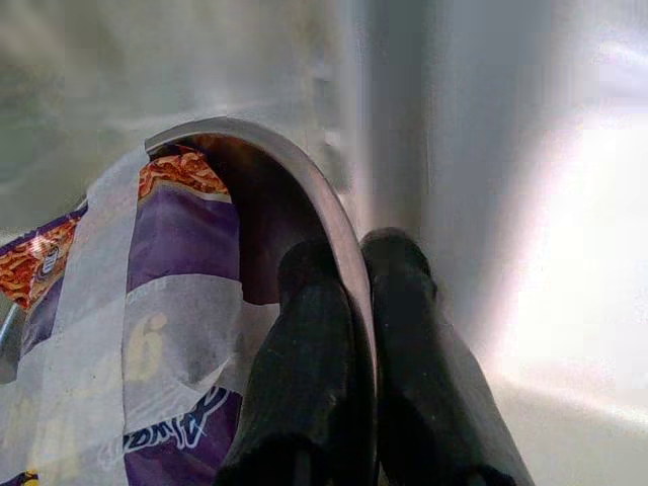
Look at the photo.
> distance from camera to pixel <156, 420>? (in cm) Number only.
8.6
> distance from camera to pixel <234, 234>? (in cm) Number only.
12.3
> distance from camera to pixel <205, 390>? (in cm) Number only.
8.7
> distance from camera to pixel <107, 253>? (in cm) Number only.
12.0
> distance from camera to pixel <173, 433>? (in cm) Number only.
8.4
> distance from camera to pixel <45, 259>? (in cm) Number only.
14.4
